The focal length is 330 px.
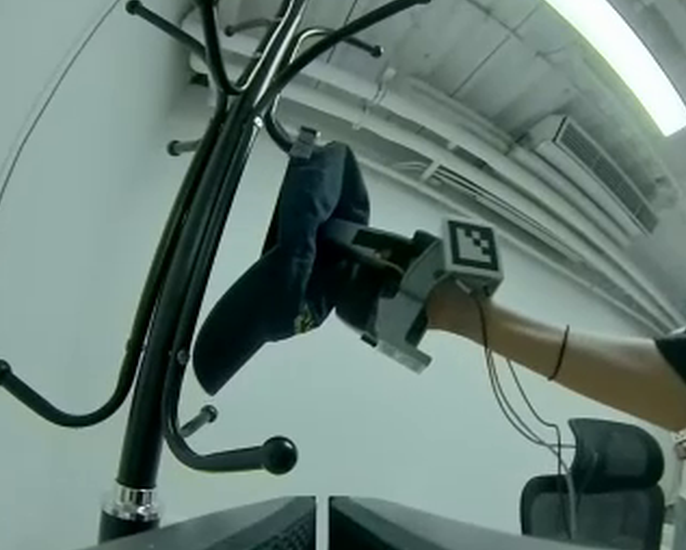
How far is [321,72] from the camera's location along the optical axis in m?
1.458

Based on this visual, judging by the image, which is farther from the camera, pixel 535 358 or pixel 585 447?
pixel 585 447

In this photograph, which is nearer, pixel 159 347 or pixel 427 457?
pixel 159 347

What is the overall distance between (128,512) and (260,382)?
1.206 meters

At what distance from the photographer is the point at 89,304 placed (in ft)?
3.812

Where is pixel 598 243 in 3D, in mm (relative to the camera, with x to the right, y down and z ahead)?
(1911, -295, 2159)

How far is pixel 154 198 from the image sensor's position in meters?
1.432

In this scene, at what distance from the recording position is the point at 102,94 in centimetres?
87.9

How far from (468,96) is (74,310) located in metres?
2.279

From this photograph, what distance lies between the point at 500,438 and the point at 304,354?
1.336 metres

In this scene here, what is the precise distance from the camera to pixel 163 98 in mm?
1445

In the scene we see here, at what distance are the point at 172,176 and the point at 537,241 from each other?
2.544m

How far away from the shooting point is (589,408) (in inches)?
86.53

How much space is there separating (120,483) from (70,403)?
4.141ft

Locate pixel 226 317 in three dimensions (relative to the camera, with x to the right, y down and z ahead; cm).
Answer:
(-9.0, 3.1, 24.2)

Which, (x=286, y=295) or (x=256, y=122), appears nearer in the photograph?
(x=286, y=295)

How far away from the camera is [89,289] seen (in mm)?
1183

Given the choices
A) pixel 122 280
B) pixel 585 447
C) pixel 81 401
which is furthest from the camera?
pixel 122 280

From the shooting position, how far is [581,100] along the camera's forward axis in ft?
5.294

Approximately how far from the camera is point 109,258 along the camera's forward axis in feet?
4.126

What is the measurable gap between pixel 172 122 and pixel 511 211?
221.8 centimetres

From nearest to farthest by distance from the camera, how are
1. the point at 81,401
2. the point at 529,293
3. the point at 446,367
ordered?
the point at 81,401, the point at 446,367, the point at 529,293

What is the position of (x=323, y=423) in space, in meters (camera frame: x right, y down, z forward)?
(-0.084, 0.671, 1.376)
